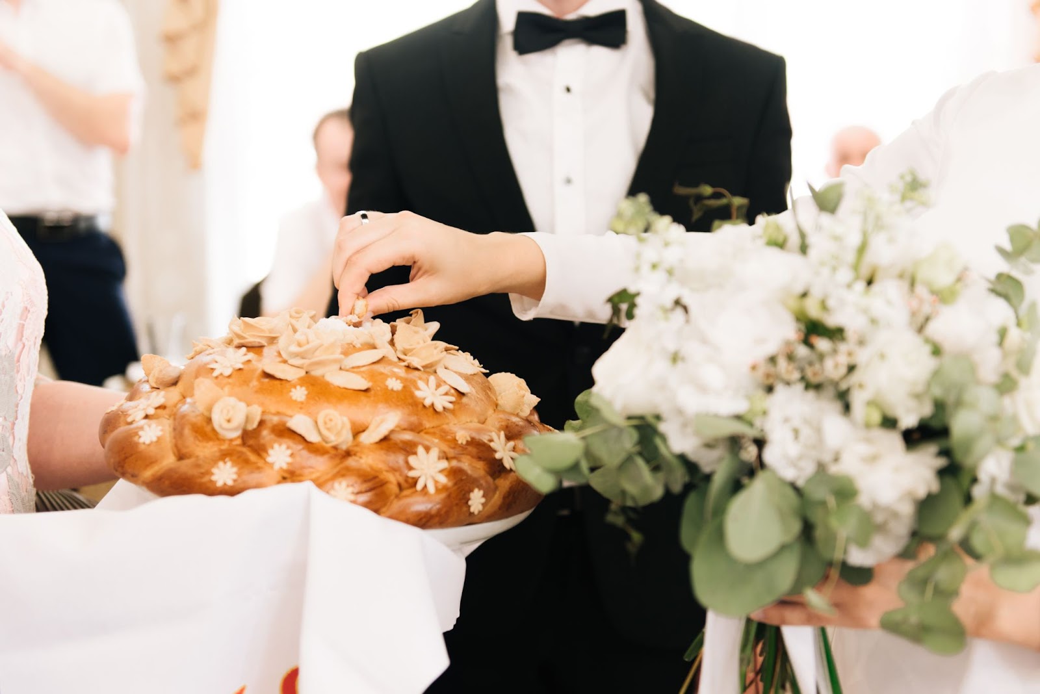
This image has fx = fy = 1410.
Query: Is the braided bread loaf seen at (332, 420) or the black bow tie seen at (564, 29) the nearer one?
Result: braided bread loaf
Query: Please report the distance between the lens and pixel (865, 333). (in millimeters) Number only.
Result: 858
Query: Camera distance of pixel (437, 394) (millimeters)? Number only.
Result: 1025
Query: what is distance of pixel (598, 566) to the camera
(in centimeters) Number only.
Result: 141.4
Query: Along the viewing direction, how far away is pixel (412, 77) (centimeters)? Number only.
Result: 155.1
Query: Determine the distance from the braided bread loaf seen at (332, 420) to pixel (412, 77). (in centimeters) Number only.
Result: 67.2
